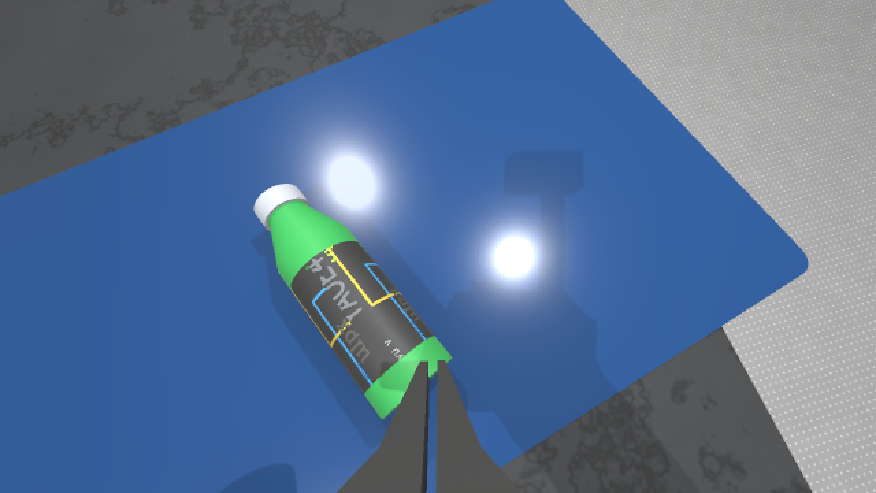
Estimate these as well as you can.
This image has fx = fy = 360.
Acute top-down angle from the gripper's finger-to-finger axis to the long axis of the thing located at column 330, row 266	51°
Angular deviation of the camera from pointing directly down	20°
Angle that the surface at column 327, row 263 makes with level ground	7°
